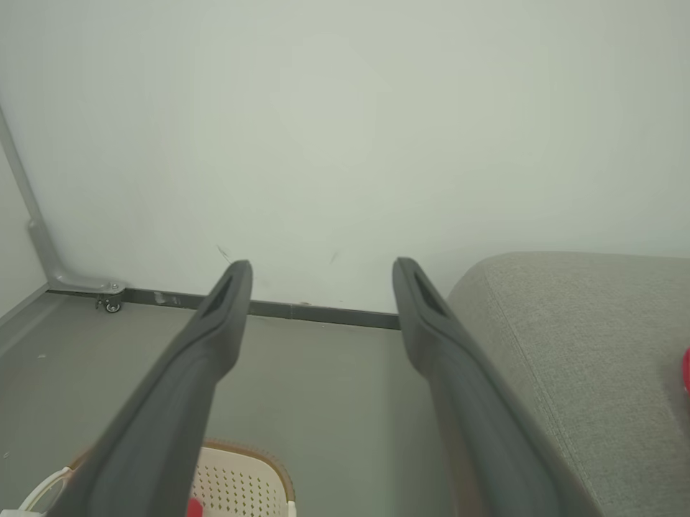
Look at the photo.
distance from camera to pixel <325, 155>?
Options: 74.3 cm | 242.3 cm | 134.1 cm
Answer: 74.3 cm
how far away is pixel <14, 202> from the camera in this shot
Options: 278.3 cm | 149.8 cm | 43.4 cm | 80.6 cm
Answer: 80.6 cm
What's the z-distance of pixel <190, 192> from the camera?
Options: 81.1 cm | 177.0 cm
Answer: 81.1 cm
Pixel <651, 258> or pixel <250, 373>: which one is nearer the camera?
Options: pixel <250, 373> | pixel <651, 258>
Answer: pixel <651, 258>
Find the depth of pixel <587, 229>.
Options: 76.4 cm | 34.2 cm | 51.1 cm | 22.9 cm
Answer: 76.4 cm
